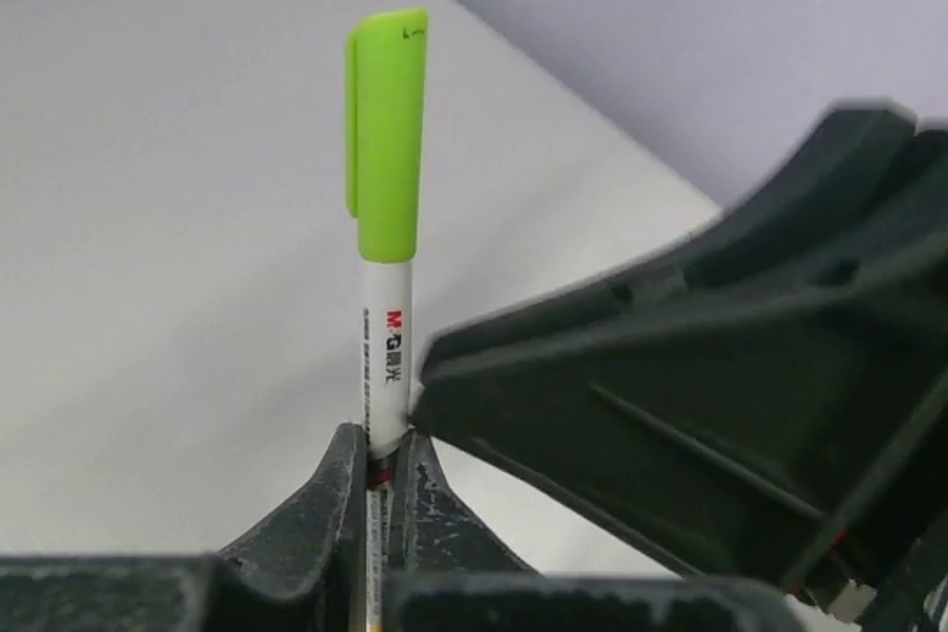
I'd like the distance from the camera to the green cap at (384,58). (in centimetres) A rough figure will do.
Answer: 11
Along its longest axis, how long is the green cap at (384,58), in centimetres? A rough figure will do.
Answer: 4
